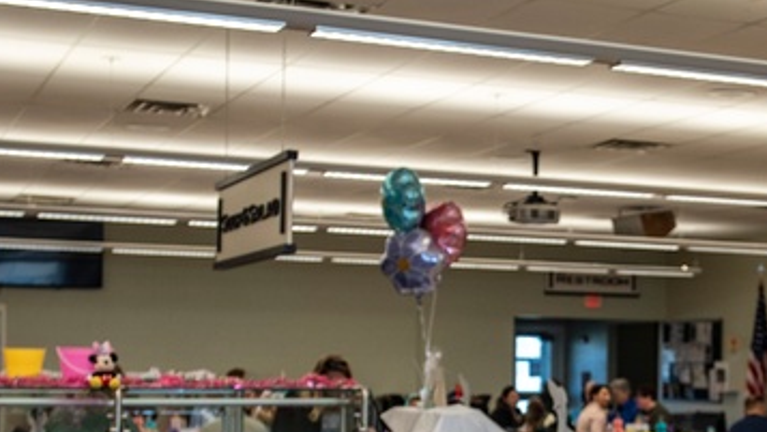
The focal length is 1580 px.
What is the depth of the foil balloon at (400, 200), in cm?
829.7
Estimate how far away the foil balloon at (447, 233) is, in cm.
839.1
